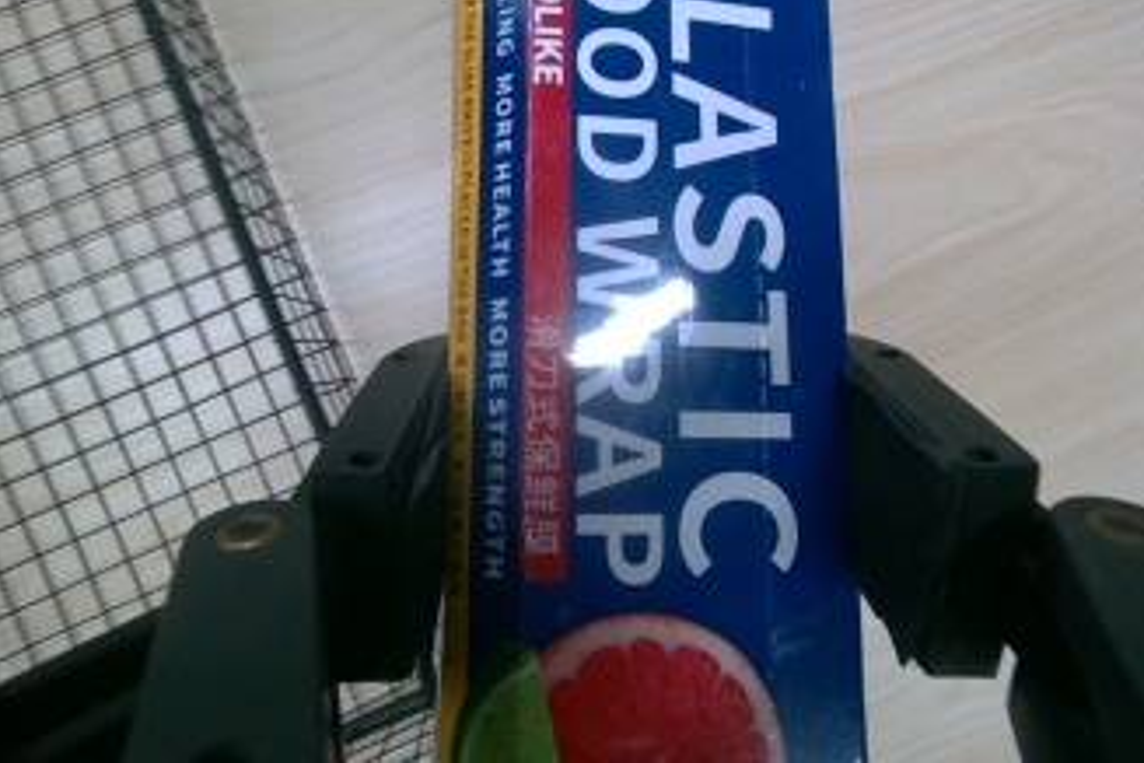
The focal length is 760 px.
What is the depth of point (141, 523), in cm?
25.3
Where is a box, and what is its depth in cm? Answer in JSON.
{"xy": [652, 631], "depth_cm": 8.0}
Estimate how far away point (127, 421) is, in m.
0.252
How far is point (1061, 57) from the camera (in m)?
0.283
